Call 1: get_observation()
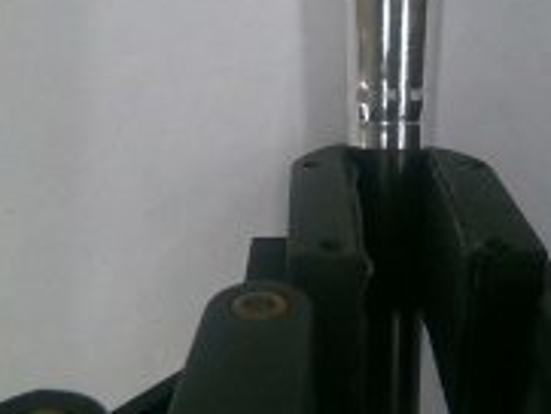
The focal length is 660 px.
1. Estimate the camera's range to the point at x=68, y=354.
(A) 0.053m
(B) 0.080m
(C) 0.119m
(C) 0.119m
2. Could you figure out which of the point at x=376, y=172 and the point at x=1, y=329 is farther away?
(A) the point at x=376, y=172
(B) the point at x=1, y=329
(B) the point at x=1, y=329
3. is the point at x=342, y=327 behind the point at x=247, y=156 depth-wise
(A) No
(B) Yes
(A) No
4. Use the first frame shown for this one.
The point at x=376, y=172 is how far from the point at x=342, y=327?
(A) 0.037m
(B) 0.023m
(B) 0.023m
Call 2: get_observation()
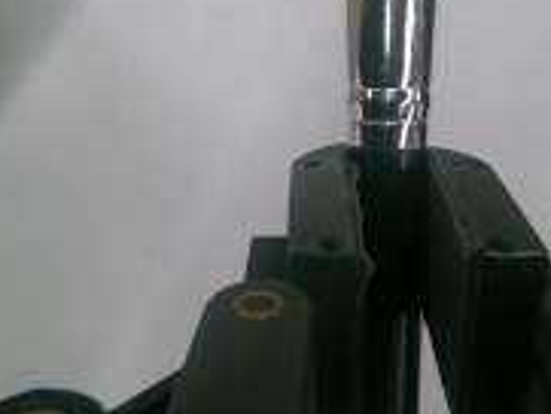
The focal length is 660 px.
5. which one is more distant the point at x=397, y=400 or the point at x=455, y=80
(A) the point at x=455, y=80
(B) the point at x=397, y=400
(A) the point at x=455, y=80
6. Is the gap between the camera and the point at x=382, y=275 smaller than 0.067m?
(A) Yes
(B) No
(B) No
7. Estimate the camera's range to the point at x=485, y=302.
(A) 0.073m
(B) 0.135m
(A) 0.073m
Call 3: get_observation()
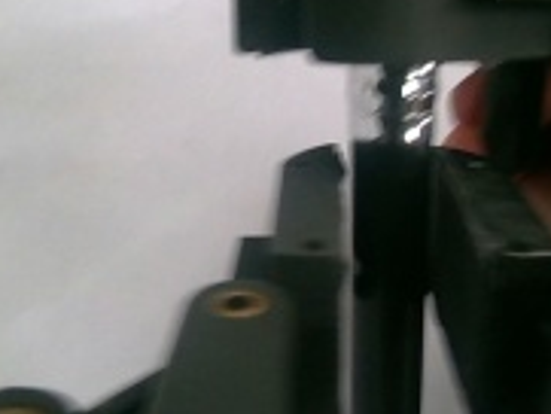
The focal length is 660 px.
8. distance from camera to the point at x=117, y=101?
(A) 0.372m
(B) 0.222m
(B) 0.222m
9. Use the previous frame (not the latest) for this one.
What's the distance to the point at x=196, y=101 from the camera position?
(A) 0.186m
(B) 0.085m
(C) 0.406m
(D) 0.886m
(A) 0.186m
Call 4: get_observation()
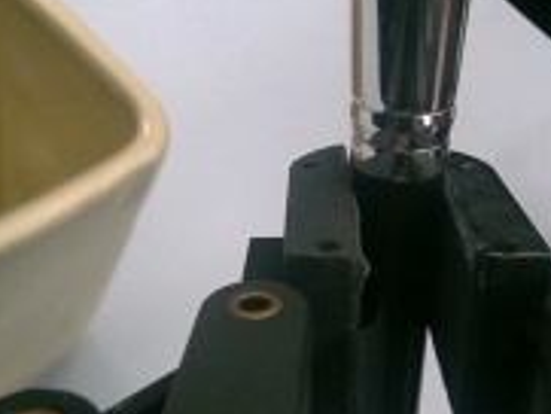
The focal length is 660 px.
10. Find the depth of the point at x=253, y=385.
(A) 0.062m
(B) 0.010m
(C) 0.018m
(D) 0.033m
(A) 0.062m
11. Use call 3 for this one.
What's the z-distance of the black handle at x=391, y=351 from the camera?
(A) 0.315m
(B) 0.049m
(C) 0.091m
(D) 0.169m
(C) 0.091m
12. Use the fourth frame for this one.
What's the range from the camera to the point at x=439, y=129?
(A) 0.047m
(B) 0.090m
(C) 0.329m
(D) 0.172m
(B) 0.090m
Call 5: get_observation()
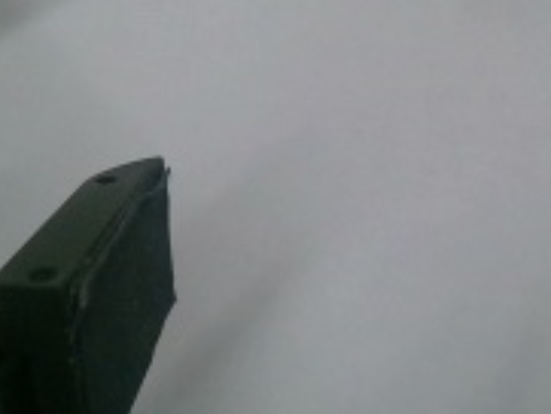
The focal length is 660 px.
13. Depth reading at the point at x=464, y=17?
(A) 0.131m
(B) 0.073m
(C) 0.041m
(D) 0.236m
(D) 0.236m
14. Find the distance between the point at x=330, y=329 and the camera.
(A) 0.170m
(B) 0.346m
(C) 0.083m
(A) 0.170m
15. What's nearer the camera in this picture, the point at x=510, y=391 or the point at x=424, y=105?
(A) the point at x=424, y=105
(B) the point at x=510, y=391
(B) the point at x=510, y=391
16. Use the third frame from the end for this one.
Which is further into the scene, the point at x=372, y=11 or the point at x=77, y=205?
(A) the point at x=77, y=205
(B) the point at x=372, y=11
(A) the point at x=77, y=205
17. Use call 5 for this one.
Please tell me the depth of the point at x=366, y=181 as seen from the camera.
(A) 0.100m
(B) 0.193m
(B) 0.193m
